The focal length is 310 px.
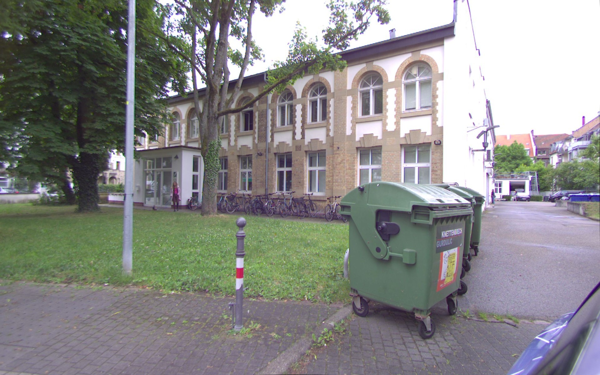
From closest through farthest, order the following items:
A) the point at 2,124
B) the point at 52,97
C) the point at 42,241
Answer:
the point at 42,241, the point at 2,124, the point at 52,97

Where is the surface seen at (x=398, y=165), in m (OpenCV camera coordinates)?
(4.52, -0.77, 13.64)

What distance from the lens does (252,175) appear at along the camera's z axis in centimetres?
1837

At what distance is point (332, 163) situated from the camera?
15.5 metres

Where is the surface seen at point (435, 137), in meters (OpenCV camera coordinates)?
(5.77, -1.84, 12.83)

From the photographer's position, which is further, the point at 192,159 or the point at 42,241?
the point at 192,159

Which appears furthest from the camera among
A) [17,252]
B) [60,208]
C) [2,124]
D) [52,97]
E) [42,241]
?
[60,208]

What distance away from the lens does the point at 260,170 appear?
58.9ft

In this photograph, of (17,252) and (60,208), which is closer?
(17,252)

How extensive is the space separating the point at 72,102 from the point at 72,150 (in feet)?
5.89

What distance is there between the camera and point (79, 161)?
1452 cm

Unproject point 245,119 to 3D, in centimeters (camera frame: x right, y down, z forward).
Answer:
(-389, -481, 2393)

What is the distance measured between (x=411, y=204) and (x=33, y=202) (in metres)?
25.6

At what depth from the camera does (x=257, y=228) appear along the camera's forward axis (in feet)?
29.1

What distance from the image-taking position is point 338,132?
15.2 meters

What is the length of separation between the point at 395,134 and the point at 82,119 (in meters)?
14.2

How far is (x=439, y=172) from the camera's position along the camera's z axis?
12722 mm

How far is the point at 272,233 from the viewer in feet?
26.5

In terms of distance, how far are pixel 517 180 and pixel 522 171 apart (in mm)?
12748

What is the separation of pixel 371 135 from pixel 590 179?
6236 centimetres

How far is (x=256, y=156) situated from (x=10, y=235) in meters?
11.9

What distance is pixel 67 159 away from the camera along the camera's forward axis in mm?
14205

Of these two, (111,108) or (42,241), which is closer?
(42,241)
